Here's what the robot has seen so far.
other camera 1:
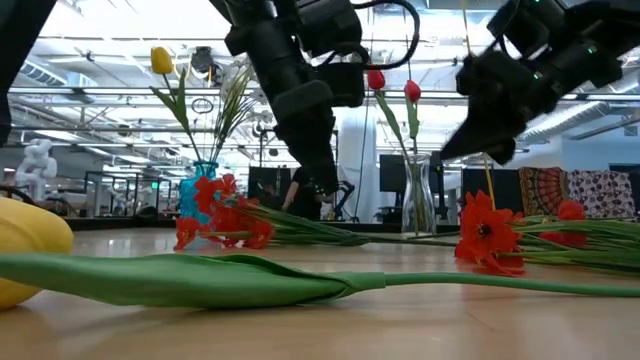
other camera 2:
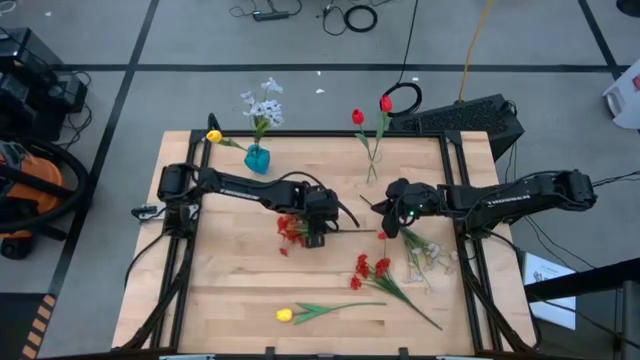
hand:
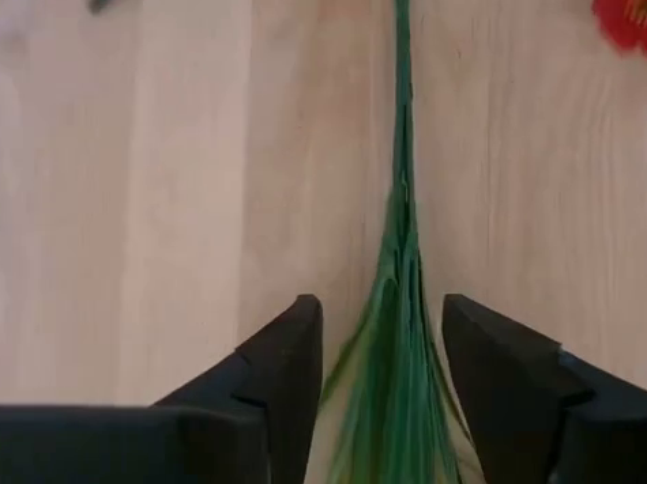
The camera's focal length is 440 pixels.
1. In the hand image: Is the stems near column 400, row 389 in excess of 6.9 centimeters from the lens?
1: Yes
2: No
1
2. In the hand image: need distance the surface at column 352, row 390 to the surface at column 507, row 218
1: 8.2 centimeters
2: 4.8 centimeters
1
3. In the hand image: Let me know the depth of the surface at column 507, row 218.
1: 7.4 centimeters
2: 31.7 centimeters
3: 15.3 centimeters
3
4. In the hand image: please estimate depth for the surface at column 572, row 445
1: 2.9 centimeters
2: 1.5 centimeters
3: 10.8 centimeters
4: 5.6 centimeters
4
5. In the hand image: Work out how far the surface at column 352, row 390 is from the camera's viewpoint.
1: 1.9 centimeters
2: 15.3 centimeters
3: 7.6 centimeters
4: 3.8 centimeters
2
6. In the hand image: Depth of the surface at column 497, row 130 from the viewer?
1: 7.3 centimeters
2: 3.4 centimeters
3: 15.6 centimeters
3
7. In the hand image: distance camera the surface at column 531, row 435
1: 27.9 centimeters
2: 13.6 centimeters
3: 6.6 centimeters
3
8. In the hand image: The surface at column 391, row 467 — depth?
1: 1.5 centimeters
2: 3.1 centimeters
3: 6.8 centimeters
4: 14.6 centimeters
4
